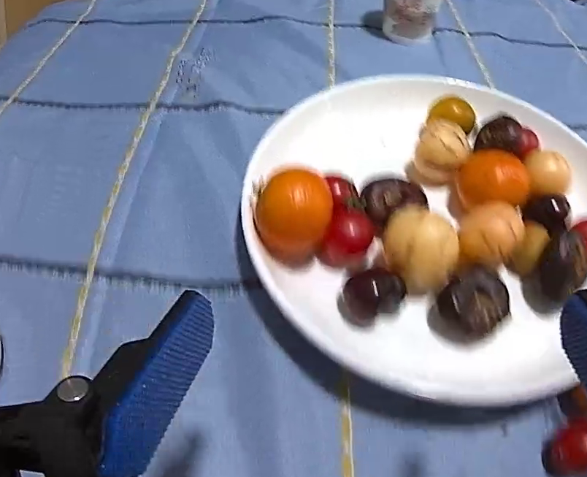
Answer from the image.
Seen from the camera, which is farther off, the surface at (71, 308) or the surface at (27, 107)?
surface at (27, 107)

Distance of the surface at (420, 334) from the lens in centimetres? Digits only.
22.9

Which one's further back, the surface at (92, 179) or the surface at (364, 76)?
surface at (364, 76)

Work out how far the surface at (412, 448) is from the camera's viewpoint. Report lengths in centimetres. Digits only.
20.0

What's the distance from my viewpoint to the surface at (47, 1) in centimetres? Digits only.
102.7

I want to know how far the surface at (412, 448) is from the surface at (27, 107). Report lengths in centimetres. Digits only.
40.8

